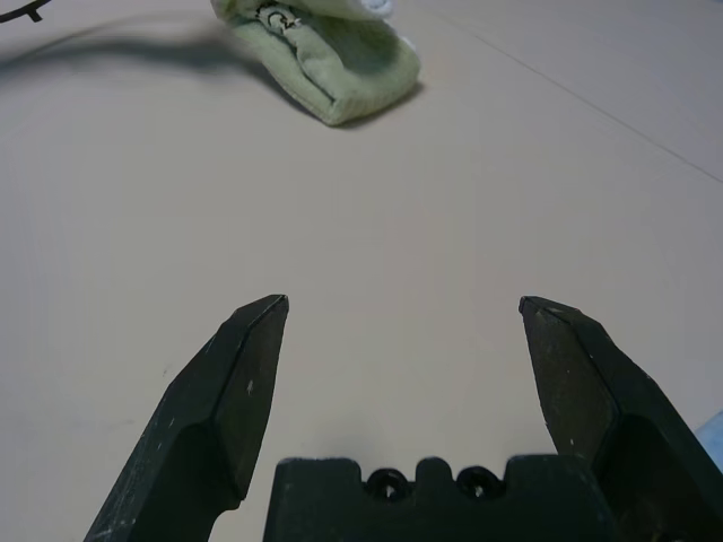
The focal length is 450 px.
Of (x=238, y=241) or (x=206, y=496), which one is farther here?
(x=238, y=241)

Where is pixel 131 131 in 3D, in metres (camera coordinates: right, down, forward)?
(-0.153, -0.096, 0.303)

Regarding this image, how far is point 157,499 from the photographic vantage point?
0.211 ft

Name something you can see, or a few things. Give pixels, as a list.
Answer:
- towel [333,63]

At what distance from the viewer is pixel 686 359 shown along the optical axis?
0.727ft

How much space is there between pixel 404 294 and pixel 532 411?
0.264ft

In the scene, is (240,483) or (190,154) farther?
(190,154)

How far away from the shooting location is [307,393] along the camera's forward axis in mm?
186

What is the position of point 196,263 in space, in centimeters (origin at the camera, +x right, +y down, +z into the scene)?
(-8.1, -0.4, 22.6)

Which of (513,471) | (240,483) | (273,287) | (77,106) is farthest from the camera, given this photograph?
(77,106)

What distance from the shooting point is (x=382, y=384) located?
194 millimetres

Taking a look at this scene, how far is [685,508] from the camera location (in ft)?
0.214

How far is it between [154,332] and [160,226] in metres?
0.071

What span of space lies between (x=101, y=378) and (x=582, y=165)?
34.1 cm

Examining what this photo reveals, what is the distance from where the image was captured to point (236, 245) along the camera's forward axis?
0.781 ft

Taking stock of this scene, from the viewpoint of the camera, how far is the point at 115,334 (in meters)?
0.193

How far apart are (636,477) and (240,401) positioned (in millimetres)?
72

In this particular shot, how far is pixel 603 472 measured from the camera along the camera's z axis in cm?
8.1
